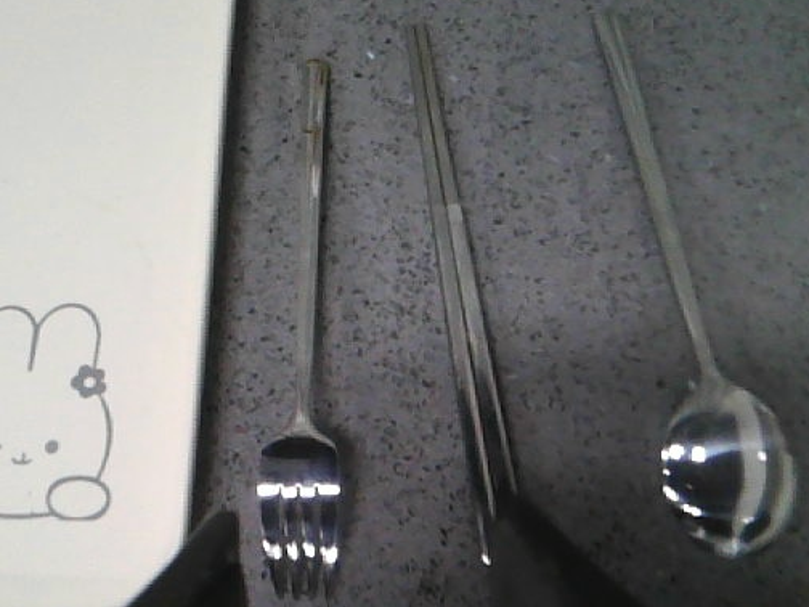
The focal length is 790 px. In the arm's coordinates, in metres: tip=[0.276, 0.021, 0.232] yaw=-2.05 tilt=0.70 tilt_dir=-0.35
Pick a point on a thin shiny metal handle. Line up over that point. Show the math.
Thin shiny metal handle: at (609, 29)
Going straight down, the gripper lands at: (419, 587)
Gap right in the image ~ 0.076 m
Gap up in the image ~ 0.186 m
Image right, in the arm's axes = (cos(yaw), sin(yaw)) = (cos(-2.05), sin(-2.05)) = (-0.461, -0.887)
Image up, in the arm's axes = (-sin(yaw), cos(yaw)) = (0.887, -0.461)
Move = gap right * image right + gap up * image up = 0.076 * (-0.461, -0.887) + 0.186 * (0.887, -0.461) = (0.130, -0.153) m
Goal = tip + move = (0.276, 0.021) + (0.130, -0.153) = (0.406, -0.132) m
Distance to move = sqrt(0.130**2 + (-0.153)**2) = 0.201 m
Lined up already (within 0.02 m)? 0.201 >= 0.02, so no
